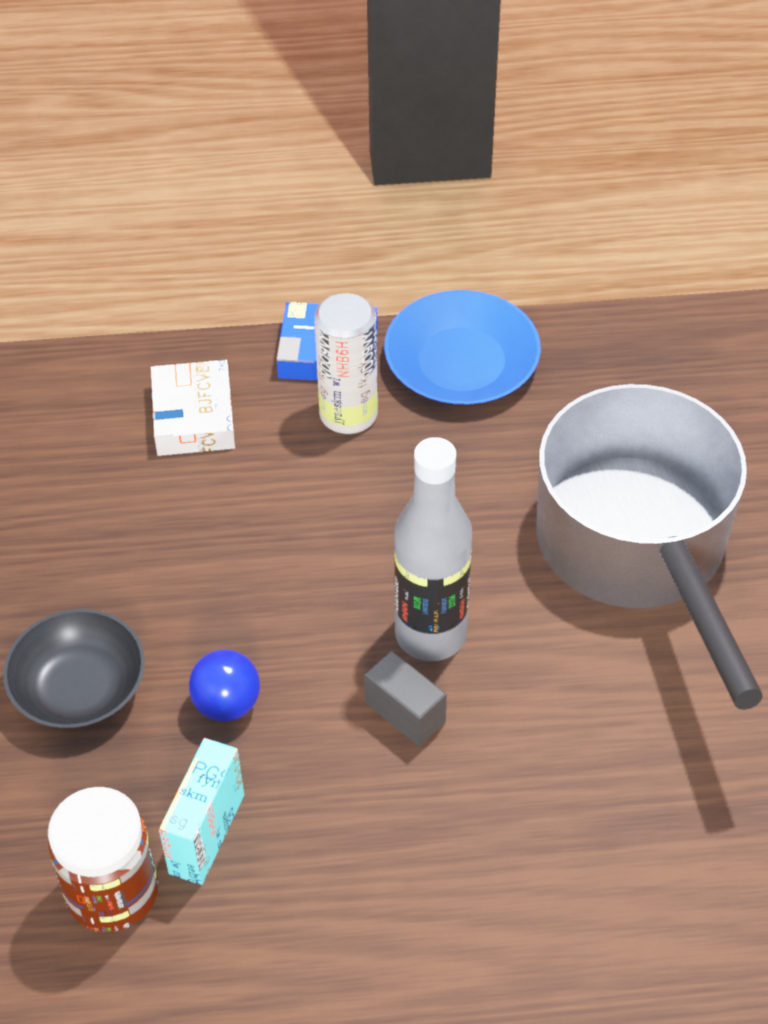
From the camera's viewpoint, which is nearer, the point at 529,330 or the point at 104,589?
the point at 104,589

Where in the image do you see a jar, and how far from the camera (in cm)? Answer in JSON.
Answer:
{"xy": [103, 859], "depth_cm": 123.4}

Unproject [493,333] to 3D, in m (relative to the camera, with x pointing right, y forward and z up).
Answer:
(0.104, 1.677, 0.169)

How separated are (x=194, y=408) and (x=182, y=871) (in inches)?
17.75

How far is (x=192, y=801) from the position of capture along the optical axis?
1.30 meters

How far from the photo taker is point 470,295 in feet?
5.53

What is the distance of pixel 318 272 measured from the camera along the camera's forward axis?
109.04 inches

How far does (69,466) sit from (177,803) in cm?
40.9

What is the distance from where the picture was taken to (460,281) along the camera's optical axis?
2.75 m

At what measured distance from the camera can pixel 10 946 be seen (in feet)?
4.28

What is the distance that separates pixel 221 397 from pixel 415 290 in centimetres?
118.4

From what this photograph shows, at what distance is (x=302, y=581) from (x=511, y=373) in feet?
0.97

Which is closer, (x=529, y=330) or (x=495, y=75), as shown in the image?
(x=529, y=330)

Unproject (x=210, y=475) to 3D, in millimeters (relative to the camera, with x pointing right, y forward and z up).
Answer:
(-155, 1580, 33)

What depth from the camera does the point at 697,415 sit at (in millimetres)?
1511

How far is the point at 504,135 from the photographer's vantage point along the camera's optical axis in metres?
2.97

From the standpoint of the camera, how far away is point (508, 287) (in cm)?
274.6

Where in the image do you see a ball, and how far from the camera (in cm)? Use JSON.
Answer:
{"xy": [224, 685], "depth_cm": 138.2}

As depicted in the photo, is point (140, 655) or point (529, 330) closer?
point (140, 655)
